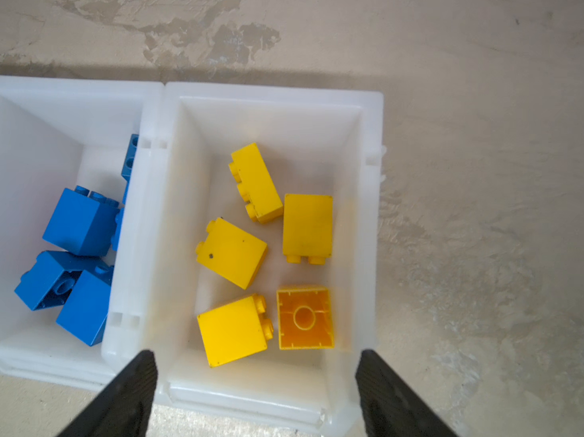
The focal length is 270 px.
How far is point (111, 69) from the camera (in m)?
0.25
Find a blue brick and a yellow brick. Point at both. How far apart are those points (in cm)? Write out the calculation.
Blue brick: at (47, 283), depth ≈ 17.3 cm
Yellow brick: at (249, 171), depth ≈ 18.7 cm
Difference across the image ≈ 14.7 cm
Depth difference = 18.7 - 17.3 = 1.4 cm
Total distance = √(difference across the image² + depth difference²) = √(14.7² + 1.4²) = 14.8 cm
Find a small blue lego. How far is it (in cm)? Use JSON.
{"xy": [82, 224], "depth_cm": 19.3}
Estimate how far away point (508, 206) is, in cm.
19.8
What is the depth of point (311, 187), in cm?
21.3
